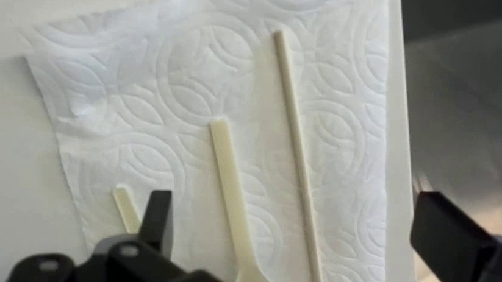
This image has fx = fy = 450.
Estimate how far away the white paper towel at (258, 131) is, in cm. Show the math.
Real span ≈ 18.1 cm
Opposite edges: (54, 128), (384, 133)
Span in pixels = √((384 - 54)² + (133 - 128)²) = 330 px
Distance from the camera = focal length · real span / span in pixels = 450 · 18.1 / 330 = 24.7 cm
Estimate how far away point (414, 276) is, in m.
0.300
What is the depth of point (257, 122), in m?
0.244
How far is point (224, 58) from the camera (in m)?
0.229
